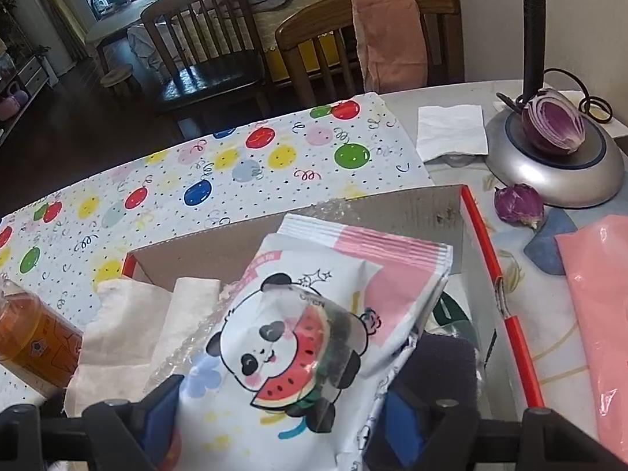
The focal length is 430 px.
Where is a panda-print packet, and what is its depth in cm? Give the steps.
Pixel: (284, 388)
Opposite edges: (212, 333), (382, 400)
Span in pixels = √((382 - 212)² + (400 - 333)²) = 183 px
True span ≈ 5.8 cm
Distance = focal length × true span / span in pixels = 430 × 5.8 / 183 = 13.6 cm
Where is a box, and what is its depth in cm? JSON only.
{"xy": [435, 213], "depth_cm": 30.2}
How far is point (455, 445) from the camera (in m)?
0.079
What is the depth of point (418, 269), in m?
0.149
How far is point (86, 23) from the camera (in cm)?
373.6
